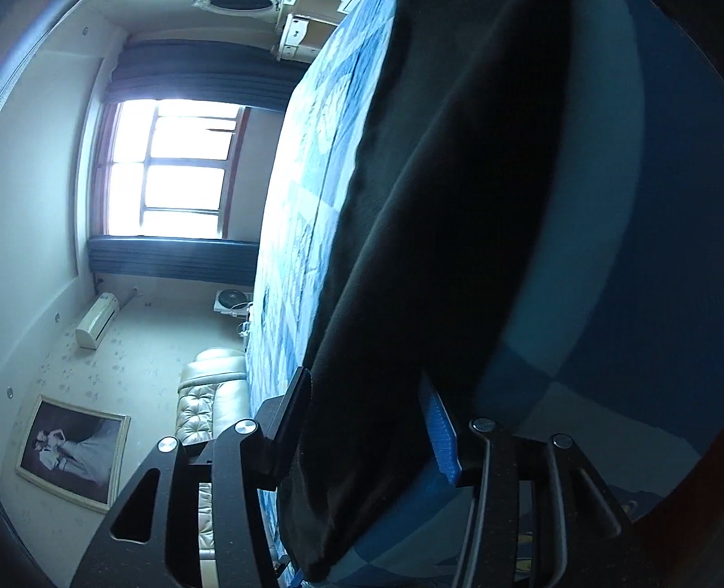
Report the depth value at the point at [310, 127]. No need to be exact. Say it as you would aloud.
Four hundred forty-nine millimetres
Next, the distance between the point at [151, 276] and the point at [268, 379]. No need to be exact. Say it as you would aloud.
Two thousand nine hundred sixty-three millimetres
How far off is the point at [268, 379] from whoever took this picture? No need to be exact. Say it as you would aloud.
Seven hundred sixty-one millimetres
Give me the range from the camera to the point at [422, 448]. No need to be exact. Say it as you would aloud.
One hundred eighteen millimetres
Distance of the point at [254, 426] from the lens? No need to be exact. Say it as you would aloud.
Seventy-three millimetres
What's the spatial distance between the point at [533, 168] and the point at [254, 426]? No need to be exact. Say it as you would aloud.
One hundred twenty-four millimetres
